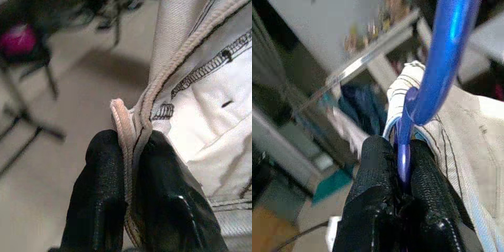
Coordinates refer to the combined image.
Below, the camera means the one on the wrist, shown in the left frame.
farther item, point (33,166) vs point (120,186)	point (33,166)
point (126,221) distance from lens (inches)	3.0
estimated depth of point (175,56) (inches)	2.7
